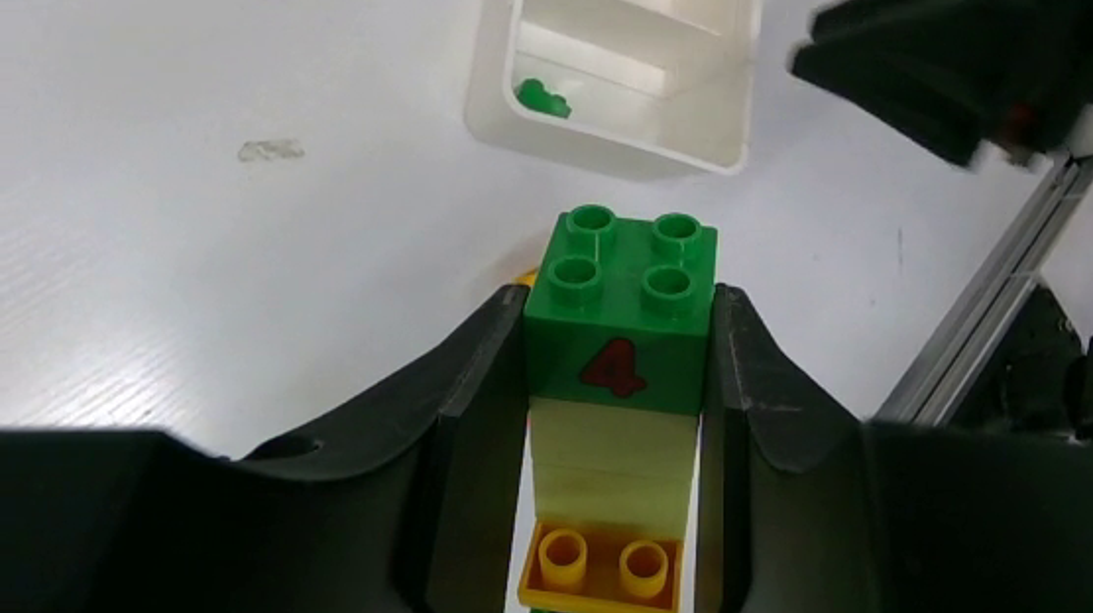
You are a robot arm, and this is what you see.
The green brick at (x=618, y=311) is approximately 1.2 inches in width.
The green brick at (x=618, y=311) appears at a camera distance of 5.1 inches.
